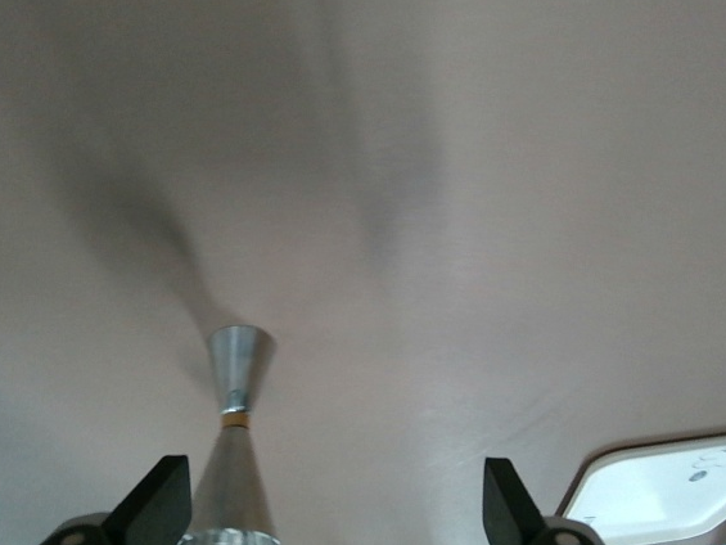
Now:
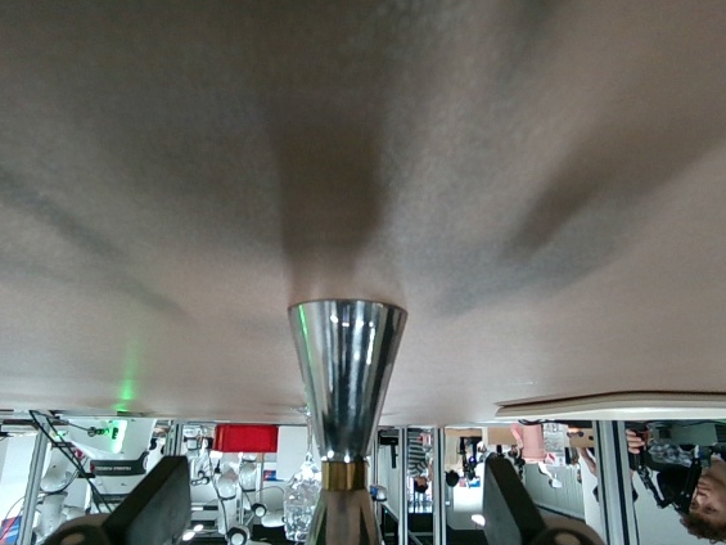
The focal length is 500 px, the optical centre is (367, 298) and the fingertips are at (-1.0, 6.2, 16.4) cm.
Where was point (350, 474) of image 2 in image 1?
[235, 418]
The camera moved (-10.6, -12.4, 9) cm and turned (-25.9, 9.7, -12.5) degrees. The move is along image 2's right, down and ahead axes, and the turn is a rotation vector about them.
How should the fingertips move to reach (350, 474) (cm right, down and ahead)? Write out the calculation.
In image 1: (235, 418)
Lens distortion: small
Corrected for the turn = (235, 418) rotated by (25.9, -9.7, 12.5) degrees = (138, 145)
Disparity in y = 145 - 474 = -329 px
Pixels from centre = 145 - 298 = -153 px
Depth = (focal length × move down - pixels from centre × move ahead) / disparity = (500 × (-12.4) - (-153) × 9) / (-329) = (-6200 - (-1377)) / (-329) = -4823 / (-329) = 14.7 cm
Right of the camera = (x - centre x) × depth / focal length = (350 - 367) × 14.7 / 500 = -0.5 cm
Down from the camera = (y - centre y) × depth / focal length = (474 - 298) × 14.7 / 500 = 5.2 cm
Offset = (right, down, depth) - fingertips = (-0.5, 5.2, 14.7) - (-1.0, 6.2, 16.4) = (0.5, -1.0, -1.7) cm
Would the fingertips close on that exact spot? maybe
